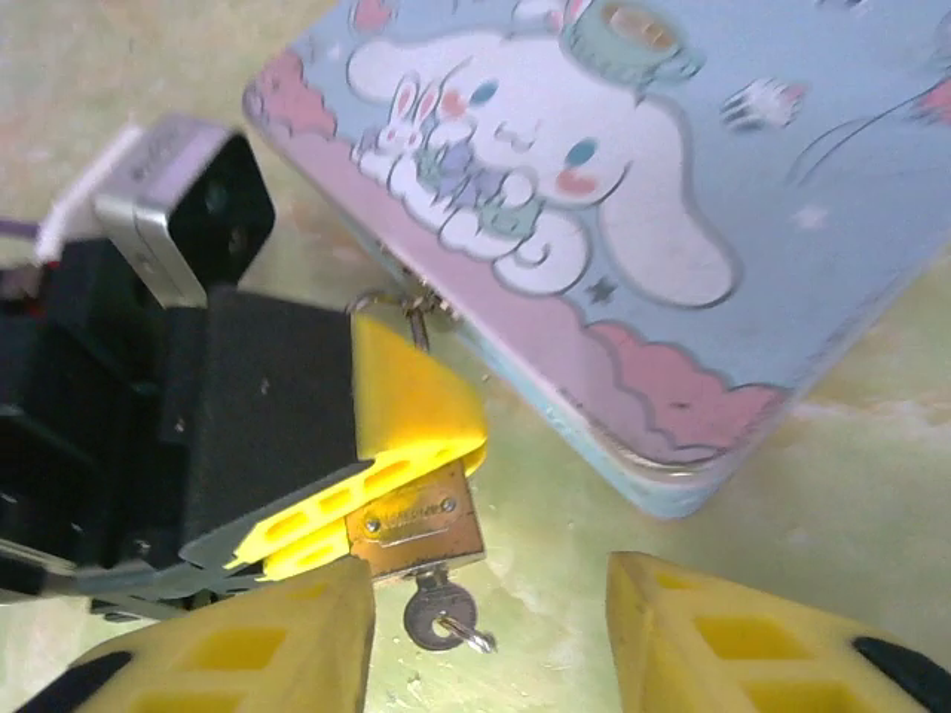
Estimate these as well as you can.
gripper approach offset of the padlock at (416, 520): 34 mm
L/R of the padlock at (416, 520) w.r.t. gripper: left
